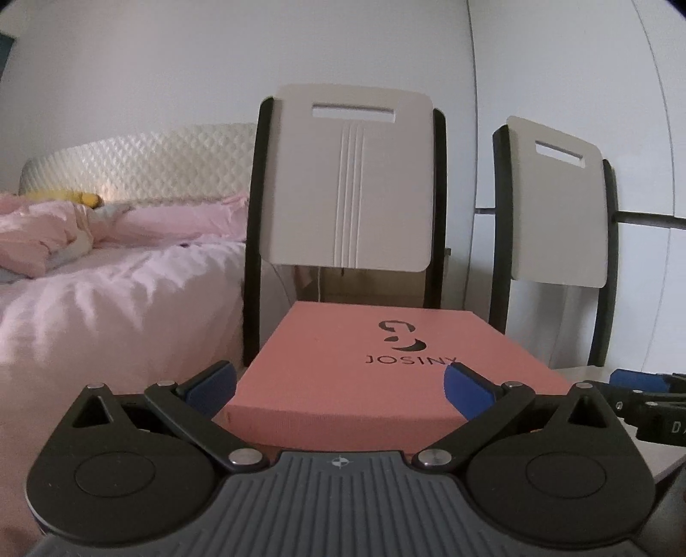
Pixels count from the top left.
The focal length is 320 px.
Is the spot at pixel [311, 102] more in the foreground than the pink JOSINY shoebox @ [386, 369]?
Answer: No.
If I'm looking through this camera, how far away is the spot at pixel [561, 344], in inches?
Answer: ~29.6 in.
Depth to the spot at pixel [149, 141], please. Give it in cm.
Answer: ~116.2 cm.
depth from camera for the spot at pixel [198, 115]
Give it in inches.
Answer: ~48.7 in.
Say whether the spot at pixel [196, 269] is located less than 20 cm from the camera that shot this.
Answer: No.
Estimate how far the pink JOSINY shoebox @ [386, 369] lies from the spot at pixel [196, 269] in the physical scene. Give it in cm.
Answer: ~34.1 cm.
